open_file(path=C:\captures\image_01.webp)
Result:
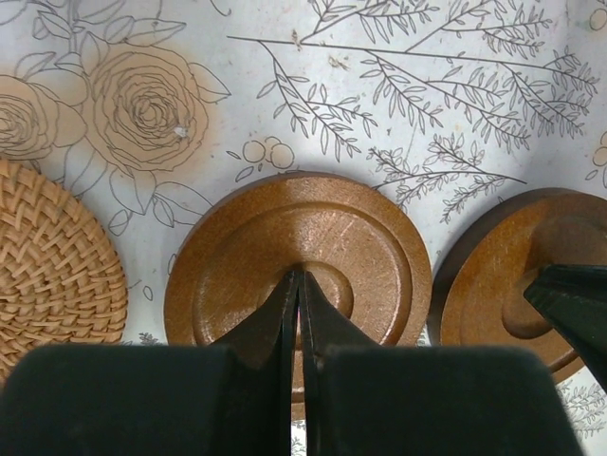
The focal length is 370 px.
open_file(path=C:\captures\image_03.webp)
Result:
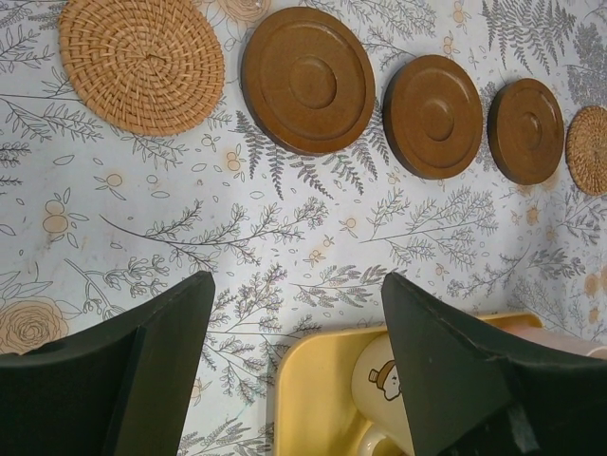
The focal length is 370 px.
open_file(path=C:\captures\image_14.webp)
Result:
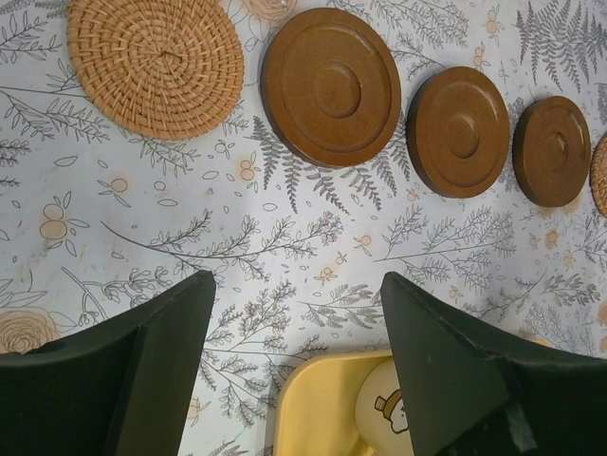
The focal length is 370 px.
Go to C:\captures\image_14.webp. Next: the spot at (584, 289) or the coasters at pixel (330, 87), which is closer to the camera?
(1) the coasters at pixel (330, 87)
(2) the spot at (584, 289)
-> (1) the coasters at pixel (330, 87)
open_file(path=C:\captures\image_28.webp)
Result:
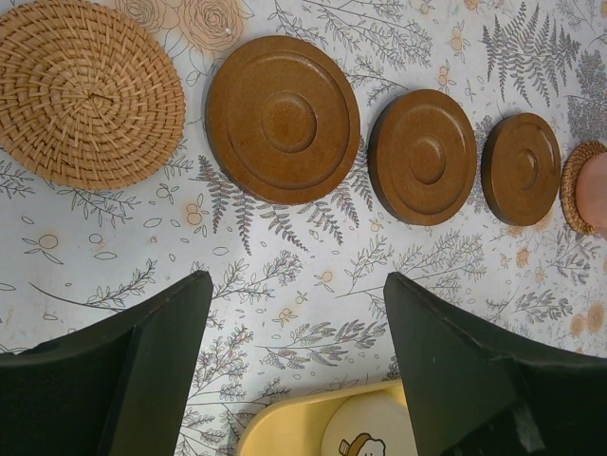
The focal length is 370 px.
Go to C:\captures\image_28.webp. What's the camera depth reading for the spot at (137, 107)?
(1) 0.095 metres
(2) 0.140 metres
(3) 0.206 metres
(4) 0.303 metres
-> (3) 0.206 metres
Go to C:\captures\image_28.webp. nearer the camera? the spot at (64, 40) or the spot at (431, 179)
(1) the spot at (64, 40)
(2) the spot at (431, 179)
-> (1) the spot at (64, 40)
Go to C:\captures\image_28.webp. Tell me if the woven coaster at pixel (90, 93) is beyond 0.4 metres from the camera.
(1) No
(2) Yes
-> (1) No
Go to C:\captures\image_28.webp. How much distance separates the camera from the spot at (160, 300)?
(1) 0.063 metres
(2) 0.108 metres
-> (2) 0.108 metres
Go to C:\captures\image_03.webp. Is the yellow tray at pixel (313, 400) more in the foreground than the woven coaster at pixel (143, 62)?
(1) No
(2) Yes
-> (1) No
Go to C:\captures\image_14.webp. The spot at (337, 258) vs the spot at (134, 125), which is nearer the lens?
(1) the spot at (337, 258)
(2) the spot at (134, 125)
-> (2) the spot at (134, 125)
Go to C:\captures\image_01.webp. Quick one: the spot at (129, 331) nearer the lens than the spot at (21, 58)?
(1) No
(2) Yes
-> (1) No
